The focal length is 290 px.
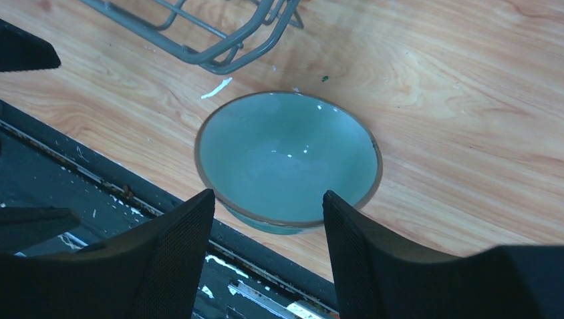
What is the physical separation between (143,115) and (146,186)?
0.07m

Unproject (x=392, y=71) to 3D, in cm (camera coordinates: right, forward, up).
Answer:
(8.5, 22.2, 6.8)

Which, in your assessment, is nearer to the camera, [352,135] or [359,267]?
[359,267]

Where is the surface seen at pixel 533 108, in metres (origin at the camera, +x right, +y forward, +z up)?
(0.179, 0.204, 0.036)

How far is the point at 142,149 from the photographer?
0.28 metres

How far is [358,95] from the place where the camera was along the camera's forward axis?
22.9 centimetres

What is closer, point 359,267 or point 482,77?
point 359,267

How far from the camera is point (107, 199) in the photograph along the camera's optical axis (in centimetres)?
29.4

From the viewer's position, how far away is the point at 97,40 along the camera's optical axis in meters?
0.28

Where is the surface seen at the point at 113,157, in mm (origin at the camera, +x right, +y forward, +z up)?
(-170, 287, 2)

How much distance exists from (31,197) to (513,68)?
1.538ft

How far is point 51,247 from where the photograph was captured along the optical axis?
0.31 m

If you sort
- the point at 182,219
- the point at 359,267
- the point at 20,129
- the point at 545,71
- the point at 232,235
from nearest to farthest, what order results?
the point at 359,267
the point at 182,219
the point at 545,71
the point at 232,235
the point at 20,129

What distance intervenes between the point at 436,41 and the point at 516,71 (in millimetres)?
59

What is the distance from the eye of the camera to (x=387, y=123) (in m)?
0.23

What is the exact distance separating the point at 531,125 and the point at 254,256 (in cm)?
24.5

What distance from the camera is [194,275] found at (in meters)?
0.11

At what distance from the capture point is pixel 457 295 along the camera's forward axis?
4.1cm

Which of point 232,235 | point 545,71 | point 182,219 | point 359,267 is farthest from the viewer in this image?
point 232,235

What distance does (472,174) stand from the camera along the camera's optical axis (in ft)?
0.71

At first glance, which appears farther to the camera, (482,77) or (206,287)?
(206,287)

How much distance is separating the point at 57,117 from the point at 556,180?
0.45 meters

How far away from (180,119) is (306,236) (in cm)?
15.6
